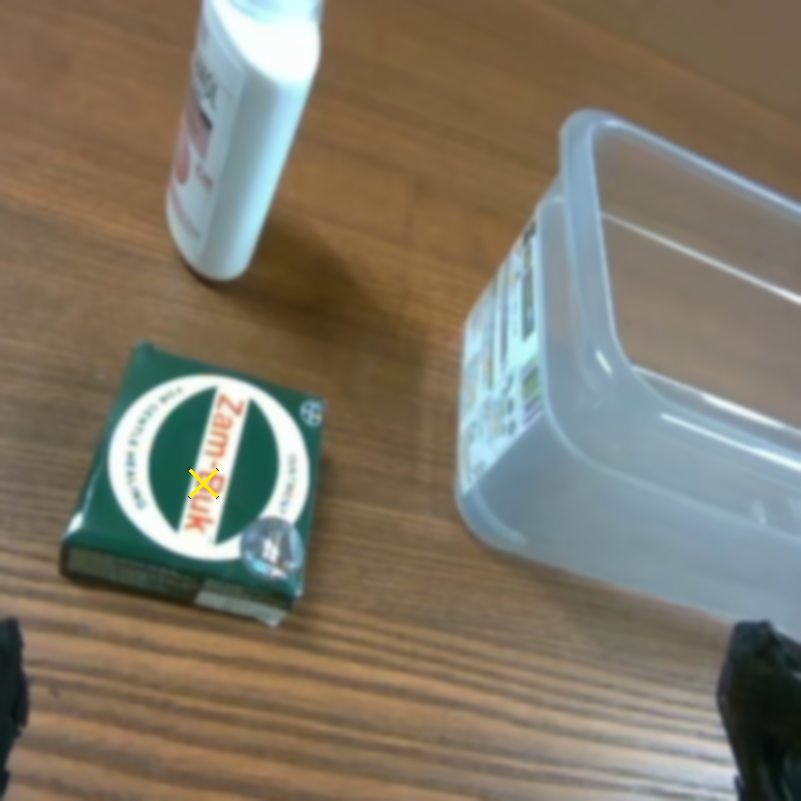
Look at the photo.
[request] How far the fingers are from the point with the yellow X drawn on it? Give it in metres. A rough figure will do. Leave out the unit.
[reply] 0.11
